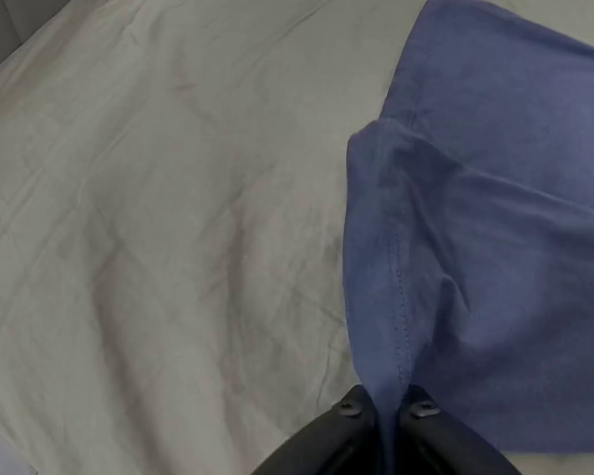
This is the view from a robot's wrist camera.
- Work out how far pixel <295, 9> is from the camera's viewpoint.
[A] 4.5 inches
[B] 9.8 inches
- B
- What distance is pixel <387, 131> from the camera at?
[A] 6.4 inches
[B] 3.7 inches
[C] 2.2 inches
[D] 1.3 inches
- A
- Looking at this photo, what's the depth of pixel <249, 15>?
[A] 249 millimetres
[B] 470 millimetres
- A
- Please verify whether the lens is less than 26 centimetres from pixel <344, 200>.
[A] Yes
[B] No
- A
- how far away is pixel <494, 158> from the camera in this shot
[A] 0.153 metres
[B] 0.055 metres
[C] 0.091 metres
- A
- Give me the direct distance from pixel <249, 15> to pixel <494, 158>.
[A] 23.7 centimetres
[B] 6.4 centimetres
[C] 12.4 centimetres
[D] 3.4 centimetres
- A
